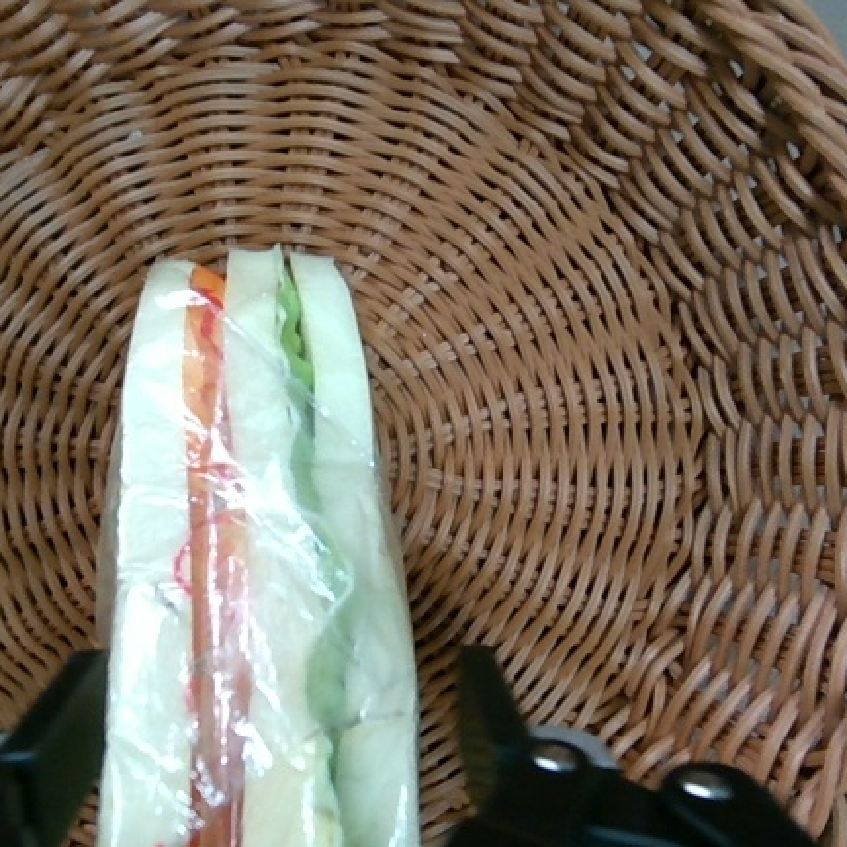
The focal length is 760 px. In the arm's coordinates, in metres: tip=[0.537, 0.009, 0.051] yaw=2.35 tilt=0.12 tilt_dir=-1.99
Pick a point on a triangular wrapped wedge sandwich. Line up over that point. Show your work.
Triangular wrapped wedge sandwich: pixel (249, 581)
Spot straight below the gripper: (276, 637)
Error right in the image ≈ -0.001 m
Error up in the image ≈ 0.023 m
Image right, in the arm's axes = (cos(yaw), sin(yaw)) = (cos(2.35), sin(2.35)) = (-0.703, 0.711)
Image up, in the arm's axes = (-sin(yaw), cos(yaw)) = (-0.711, -0.703)
Move = error right · image right + error up · image up = -0.001 · (-0.703, 0.711) + 0.023 · (-0.711, -0.703) = (-0.016, -0.017) m
Target = tip + move = (0.537, 0.009) + (-0.016, -0.017) = (0.521, -0.008) m
Distance to move = √((-0.016)² + (-0.017)²) = 0.023 m
Lined up before the move (within 0.02 m)? 0.023 ≥ 0.02, so no
